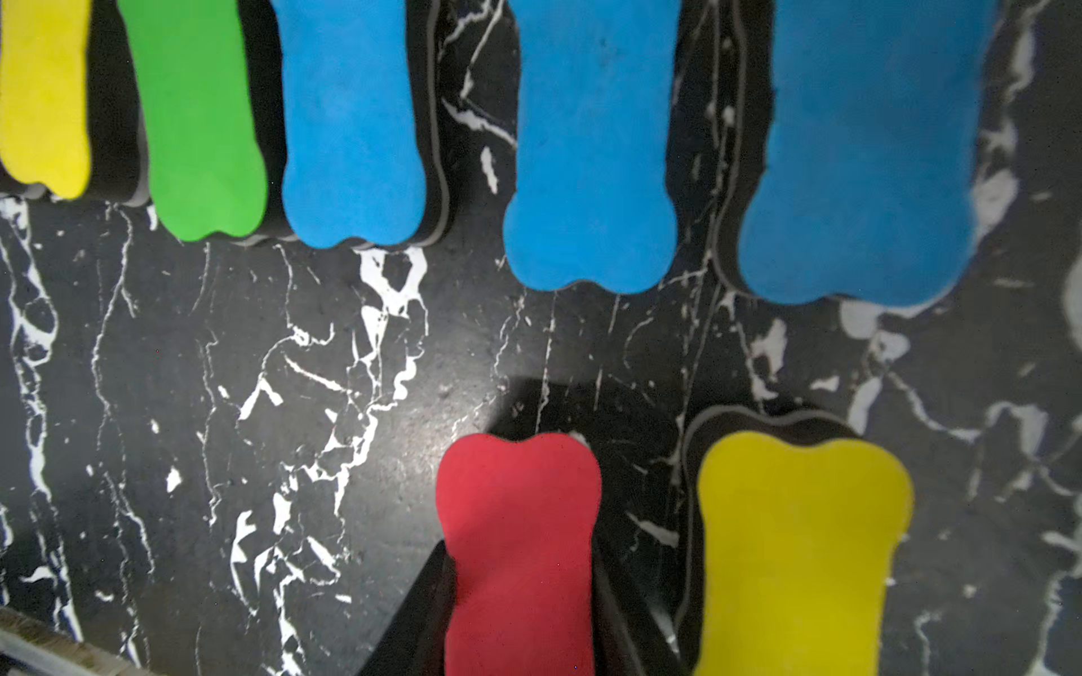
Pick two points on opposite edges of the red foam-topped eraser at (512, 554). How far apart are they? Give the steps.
Physical size ≈ 3.0 cm
Endpoints: (449, 554), (590, 554)
Size in the image = 590 − 449 = 141 px
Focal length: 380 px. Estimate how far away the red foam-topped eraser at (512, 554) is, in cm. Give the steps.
Distance from the camera = focal length × physical size / size in the image = 380 × 3.0 / 141 = 8.1 cm
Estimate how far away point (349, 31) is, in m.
0.09
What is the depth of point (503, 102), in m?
0.10
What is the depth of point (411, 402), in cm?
11.8
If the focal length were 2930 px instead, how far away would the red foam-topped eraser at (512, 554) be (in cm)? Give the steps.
Distance from the camera = focal length × physical size / size in the image = 2930 × 3.0 / 141 = 62.3 cm
